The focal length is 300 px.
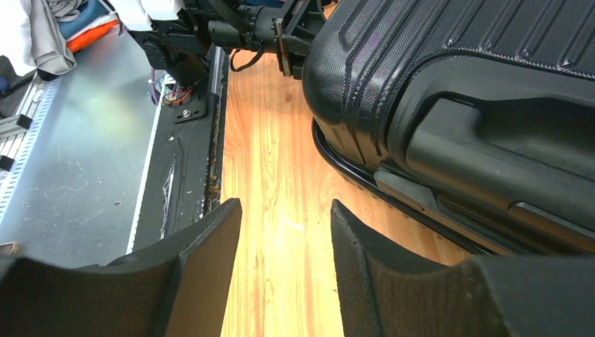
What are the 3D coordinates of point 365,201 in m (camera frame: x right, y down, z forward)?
(0.087, 0.043, 0.375)

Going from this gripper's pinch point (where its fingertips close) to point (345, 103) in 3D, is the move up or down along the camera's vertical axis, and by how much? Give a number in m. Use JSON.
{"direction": "up", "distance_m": 0.065}

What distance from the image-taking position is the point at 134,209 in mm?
489

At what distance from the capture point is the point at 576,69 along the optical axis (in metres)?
0.156

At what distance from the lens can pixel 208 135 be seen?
1.668ft

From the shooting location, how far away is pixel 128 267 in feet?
0.222

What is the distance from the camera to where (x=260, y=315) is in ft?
1.165

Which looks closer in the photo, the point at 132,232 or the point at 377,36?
the point at 377,36

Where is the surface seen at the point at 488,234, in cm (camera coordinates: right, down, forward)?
(12.3, 4.3, 19.0)

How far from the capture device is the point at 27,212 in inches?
22.61

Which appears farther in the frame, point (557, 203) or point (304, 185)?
point (304, 185)

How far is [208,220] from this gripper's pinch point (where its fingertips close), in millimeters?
45

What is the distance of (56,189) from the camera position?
22.64 inches

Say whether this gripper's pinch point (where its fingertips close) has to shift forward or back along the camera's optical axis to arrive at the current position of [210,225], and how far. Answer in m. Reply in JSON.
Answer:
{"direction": "back", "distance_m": 0.043}

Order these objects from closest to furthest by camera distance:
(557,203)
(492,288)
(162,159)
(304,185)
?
(492,288) → (557,203) → (304,185) → (162,159)

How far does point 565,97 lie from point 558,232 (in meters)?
0.068

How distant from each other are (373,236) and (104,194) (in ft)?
1.839

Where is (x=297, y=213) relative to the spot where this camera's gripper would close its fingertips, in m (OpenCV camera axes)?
(0.010, 0.042, 0.248)

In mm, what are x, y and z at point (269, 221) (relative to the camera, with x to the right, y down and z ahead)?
(-35, 73, 405)

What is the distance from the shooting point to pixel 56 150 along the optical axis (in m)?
0.632

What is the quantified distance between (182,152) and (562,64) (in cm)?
48.3

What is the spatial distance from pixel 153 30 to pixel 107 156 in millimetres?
272

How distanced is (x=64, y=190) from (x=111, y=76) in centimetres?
27.9

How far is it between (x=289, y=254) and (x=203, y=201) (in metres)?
0.162

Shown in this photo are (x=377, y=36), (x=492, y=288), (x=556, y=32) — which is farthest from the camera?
(x=377, y=36)

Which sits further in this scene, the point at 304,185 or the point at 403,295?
the point at 304,185

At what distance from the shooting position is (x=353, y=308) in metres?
0.083
